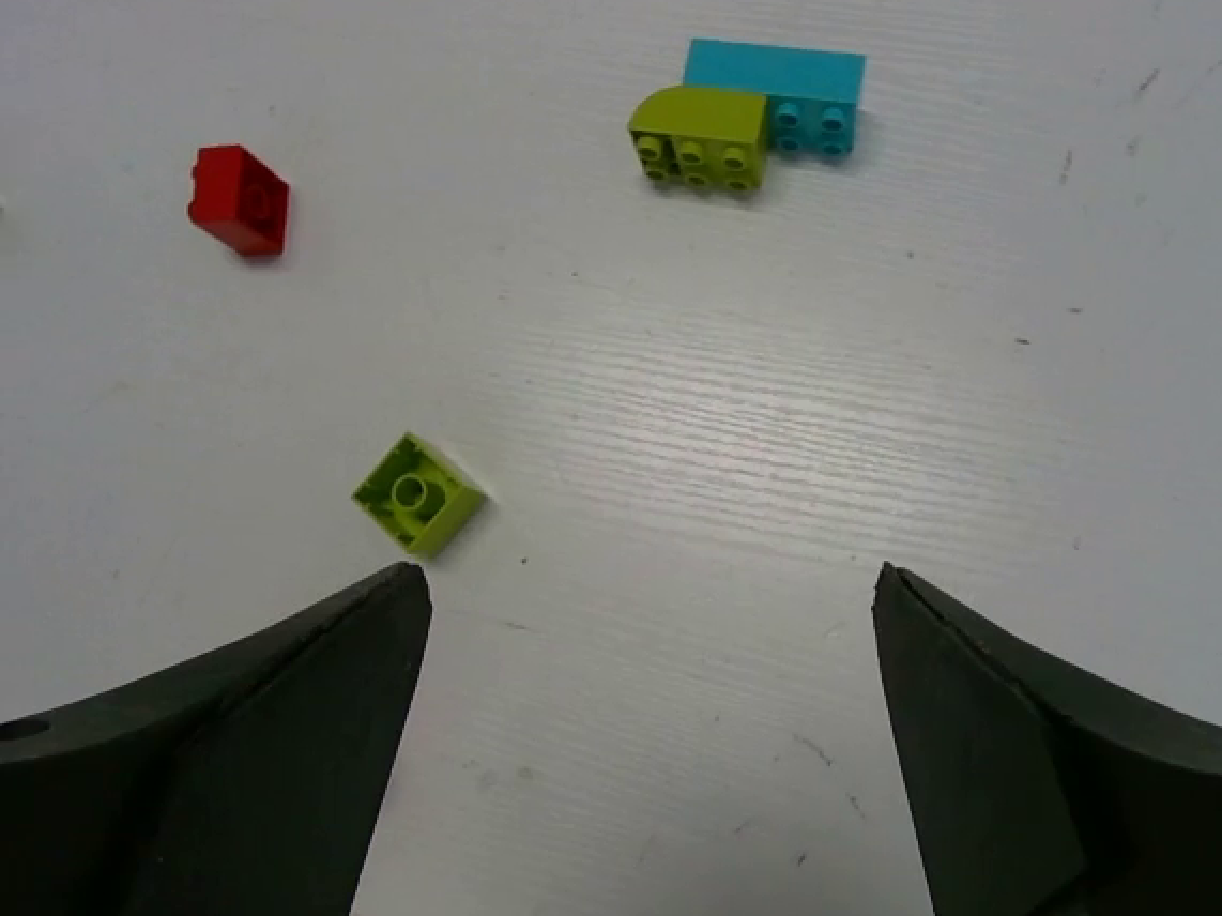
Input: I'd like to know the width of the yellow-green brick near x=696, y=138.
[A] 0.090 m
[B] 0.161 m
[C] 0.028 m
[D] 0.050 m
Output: [D] 0.050 m
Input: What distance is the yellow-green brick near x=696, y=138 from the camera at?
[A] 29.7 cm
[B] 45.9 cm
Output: [A] 29.7 cm
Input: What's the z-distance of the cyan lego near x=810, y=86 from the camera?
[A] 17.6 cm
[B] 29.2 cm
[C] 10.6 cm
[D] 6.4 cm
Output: [B] 29.2 cm
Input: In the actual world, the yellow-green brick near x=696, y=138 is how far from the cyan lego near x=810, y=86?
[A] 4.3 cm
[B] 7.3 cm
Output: [A] 4.3 cm
